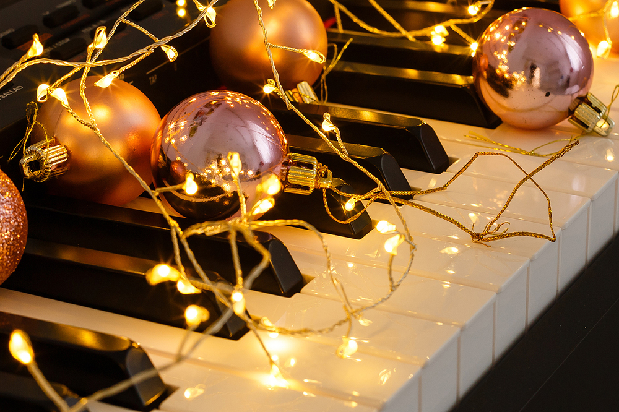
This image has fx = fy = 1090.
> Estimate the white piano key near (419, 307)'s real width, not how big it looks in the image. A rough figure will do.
0.02 m
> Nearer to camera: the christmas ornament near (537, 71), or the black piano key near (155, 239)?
the black piano key
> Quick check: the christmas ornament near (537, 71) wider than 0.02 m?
yes
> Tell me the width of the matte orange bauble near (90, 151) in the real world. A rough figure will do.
0.03 m
